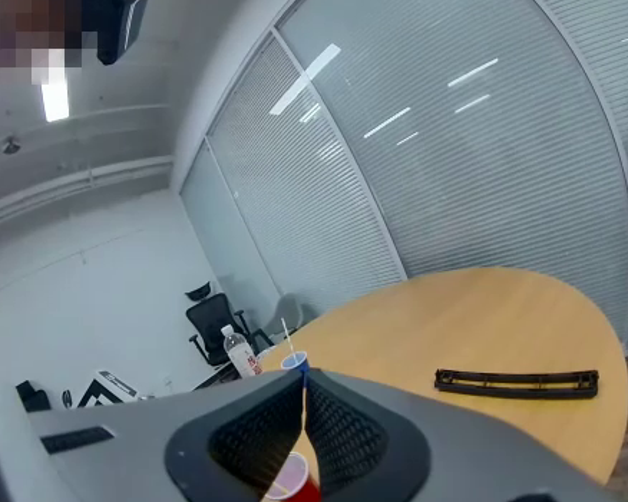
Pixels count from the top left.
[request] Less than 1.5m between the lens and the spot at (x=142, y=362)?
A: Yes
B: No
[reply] B: No
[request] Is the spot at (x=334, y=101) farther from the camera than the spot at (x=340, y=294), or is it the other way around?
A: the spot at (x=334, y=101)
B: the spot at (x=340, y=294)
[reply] B: the spot at (x=340, y=294)
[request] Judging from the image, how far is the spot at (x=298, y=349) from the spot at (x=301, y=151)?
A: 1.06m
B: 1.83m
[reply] A: 1.06m
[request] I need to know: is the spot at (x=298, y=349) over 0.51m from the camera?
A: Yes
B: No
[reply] A: Yes
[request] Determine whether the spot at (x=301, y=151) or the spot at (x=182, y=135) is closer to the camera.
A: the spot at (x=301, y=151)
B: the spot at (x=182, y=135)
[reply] A: the spot at (x=301, y=151)
